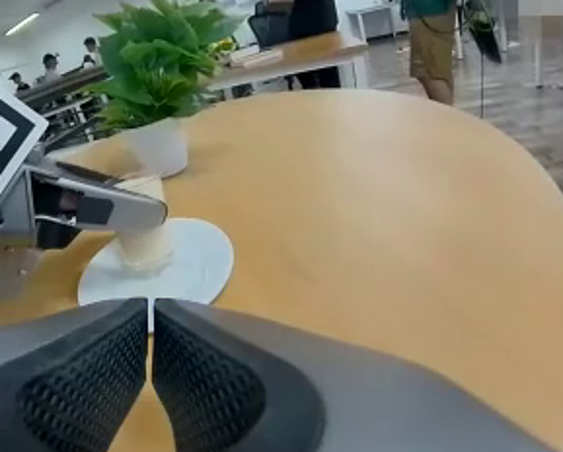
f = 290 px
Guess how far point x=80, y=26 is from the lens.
Somewhere near 3.73 m.
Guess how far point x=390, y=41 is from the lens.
Somewhere near 4.96 m.
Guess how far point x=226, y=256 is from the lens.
Somewhere near 0.27 m.
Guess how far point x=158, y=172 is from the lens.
Somewhere near 0.44 m.
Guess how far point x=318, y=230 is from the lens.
Somewhere near 0.31 m.
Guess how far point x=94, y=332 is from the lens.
Somewhere near 0.07 m.
